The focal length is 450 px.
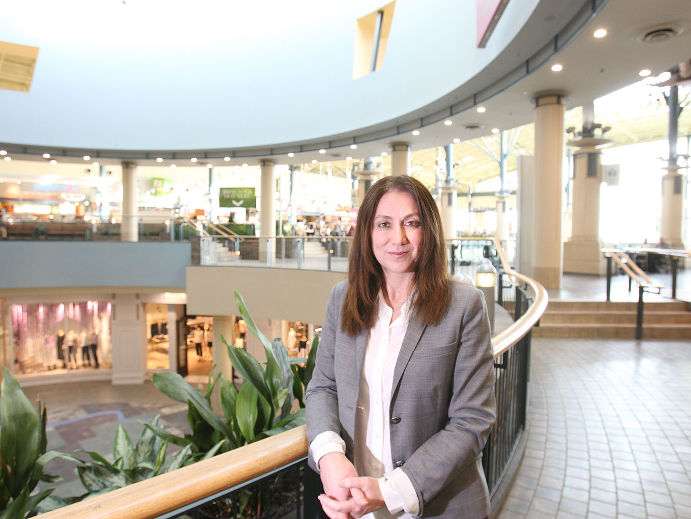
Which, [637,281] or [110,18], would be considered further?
[110,18]

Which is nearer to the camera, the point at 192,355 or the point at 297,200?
the point at 192,355

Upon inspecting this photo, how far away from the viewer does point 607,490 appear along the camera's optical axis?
3067 millimetres

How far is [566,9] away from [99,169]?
2520cm

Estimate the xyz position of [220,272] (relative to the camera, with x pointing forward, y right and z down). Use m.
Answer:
(14.68, -4.09, 0.41)

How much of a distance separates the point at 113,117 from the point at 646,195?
33.5 m

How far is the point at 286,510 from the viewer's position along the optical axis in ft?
7.62

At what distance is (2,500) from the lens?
62.3 inches

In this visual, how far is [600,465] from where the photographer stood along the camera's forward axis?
11.2 feet

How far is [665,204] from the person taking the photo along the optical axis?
60.0ft

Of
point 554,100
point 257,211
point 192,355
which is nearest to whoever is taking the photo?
point 554,100

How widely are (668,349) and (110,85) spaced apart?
18679mm

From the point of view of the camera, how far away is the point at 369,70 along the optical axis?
14.9m

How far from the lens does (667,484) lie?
3142mm

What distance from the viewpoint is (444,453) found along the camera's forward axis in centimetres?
120

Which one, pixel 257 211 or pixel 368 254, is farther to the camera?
pixel 257 211

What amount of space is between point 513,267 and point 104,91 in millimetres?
15837

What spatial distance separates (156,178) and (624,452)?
94.9 feet

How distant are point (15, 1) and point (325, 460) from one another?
19497mm

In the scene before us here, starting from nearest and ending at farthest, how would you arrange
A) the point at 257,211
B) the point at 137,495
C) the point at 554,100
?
the point at 137,495, the point at 554,100, the point at 257,211

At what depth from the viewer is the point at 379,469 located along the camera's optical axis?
1324mm

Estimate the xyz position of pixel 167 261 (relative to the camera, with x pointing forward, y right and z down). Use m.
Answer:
(15.53, -6.15, 0.06)

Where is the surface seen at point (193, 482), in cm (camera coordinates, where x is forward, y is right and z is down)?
(115, -39, 57)
